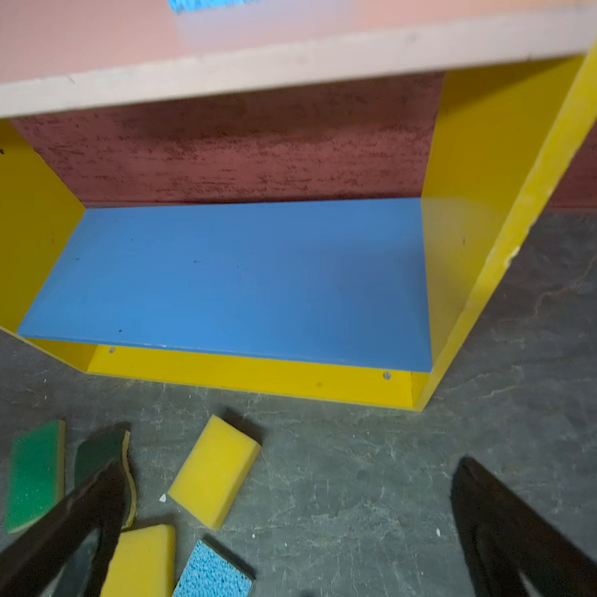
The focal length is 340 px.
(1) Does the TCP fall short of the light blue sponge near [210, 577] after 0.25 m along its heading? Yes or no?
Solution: no
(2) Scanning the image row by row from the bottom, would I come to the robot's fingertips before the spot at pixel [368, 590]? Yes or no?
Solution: No.
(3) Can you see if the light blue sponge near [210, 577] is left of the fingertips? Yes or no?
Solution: yes
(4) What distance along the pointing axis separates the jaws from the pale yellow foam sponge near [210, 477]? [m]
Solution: Close to 0.202 m.
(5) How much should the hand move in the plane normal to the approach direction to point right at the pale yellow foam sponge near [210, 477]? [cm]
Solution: Shift 8.7 cm left and 27.5 cm down.
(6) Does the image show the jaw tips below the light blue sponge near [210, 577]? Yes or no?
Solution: No.
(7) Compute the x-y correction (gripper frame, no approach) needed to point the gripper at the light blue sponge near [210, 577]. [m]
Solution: It's 0.079 m left and 0.334 m down.
